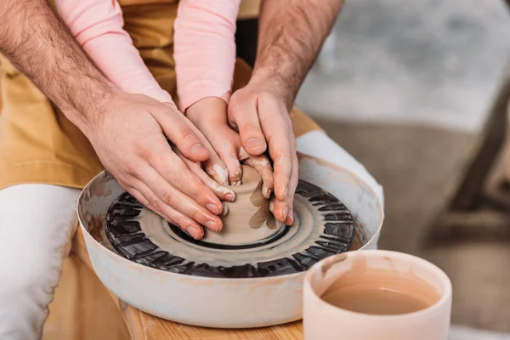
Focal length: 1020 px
Tell me how far into the scene the wet clay pot sits, measured from the camera. Answer in millimeters. Roughly is fine.
Roughly 1070 mm.
distance from camera to pixel (167, 38), in millimeters? Roughly is fine.
Roughly 1383 mm.
What's the additional depth of pixel (42, 165) compared with the mug rim at (381, 254), in millimeters? Roughly is fine.
Roughly 336 mm.
